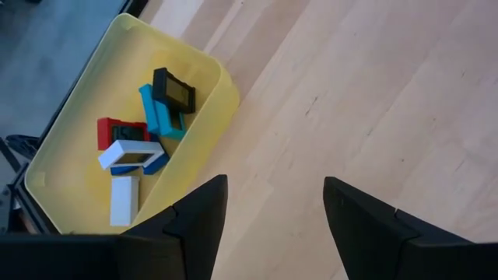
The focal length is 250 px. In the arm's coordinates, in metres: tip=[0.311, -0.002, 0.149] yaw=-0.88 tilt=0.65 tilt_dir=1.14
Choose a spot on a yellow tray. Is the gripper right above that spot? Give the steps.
Yellow tray: at (68, 181)
Spot straight below the gripper: (311, 195)
Gap right in the image ≈ -0.346 m
Gap up in the image ≈ 0.021 m
Image right, in the arm's axes = (cos(yaw), sin(yaw)) = (cos(-0.88), sin(-0.88)) = (0.637, -0.771)
Image up, in the arm's axes = (-sin(yaw), cos(yaw)) = (0.771, 0.637)
Move = gap right * image right + gap up * image up = -0.346 * (0.637, -0.771) + 0.021 * (0.771, 0.637) = (-0.204, 0.280) m
Goal = tip + move = (0.311, -0.002) + (-0.204, 0.280) = (0.107, 0.278) m
Distance to move = sqrt((-0.204)^2 + 0.280^2) = 0.346 m
Lined up (within 0.02 m)? 0.346 >= 0.02, so no
